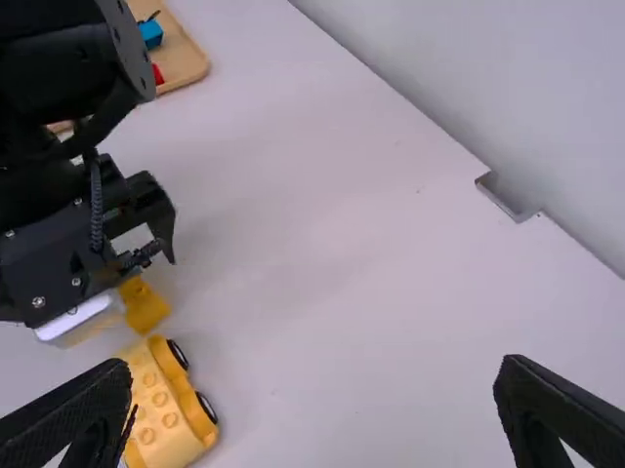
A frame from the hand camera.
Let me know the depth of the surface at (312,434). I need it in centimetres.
The surface at (312,434) sits 28.0 centimetres from the camera.
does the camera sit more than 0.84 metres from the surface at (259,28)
No.
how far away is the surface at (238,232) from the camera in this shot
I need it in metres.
The surface at (238,232) lies at roughly 0.375 metres from the camera.
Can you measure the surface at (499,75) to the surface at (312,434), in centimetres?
The real-world distance between the surface at (499,75) and the surface at (312,434) is approximately 37.8 centimetres.
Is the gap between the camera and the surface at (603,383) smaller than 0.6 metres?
Yes.
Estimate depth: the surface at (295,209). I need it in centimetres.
In this image, the depth of the surface at (295,209) is roughly 38.9 centimetres.
